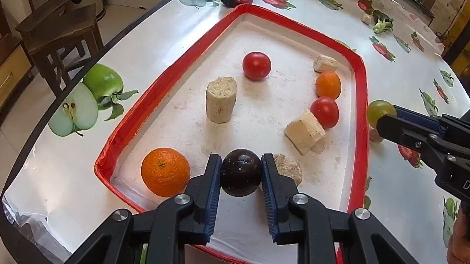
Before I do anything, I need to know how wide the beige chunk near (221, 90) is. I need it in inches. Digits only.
1.0
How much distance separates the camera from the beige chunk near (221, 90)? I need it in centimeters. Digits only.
17.2
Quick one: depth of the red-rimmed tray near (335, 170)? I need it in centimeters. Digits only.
18.5
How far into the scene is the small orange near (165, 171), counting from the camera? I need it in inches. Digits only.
5.0
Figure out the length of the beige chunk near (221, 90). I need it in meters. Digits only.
0.041
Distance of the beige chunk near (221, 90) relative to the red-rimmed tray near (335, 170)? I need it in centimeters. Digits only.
13.6
